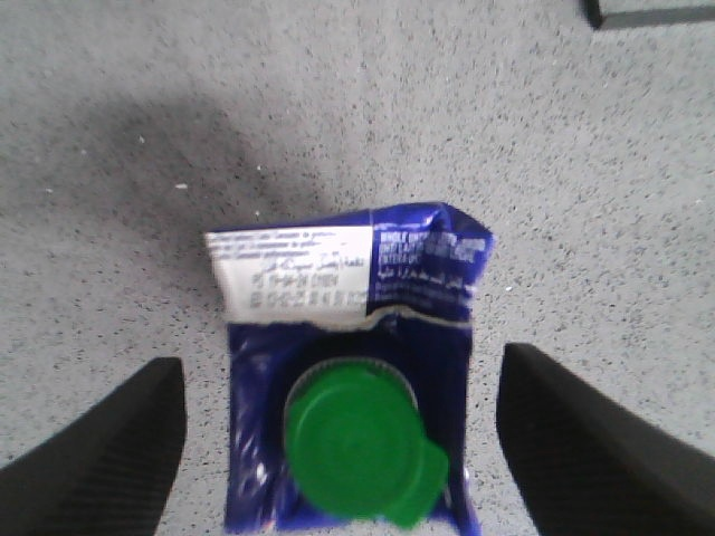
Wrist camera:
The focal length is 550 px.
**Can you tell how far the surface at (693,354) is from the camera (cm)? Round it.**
30 centimeters.

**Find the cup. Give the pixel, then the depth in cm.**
No cup in this image.

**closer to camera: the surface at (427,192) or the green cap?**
The green cap.

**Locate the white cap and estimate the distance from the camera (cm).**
Not in the image.

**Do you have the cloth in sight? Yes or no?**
No.

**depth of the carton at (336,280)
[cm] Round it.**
13 centimeters.

